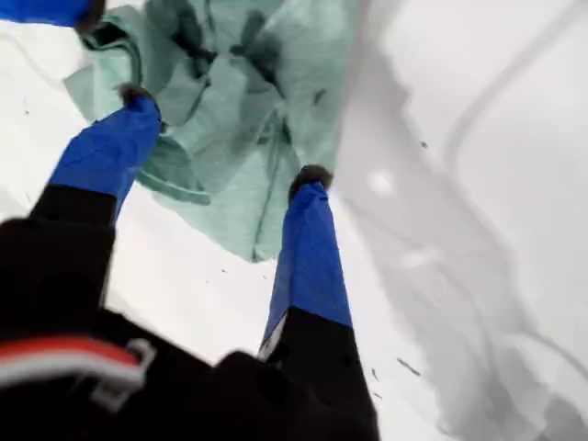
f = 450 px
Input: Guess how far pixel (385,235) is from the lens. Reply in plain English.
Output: Depth: 27.0 cm.
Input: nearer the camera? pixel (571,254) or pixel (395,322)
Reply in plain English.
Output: Should be pixel (571,254).
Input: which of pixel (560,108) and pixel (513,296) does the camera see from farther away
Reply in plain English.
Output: Pixel (513,296), by depth.
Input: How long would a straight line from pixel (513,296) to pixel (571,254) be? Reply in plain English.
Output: I'd say 3.9 cm.
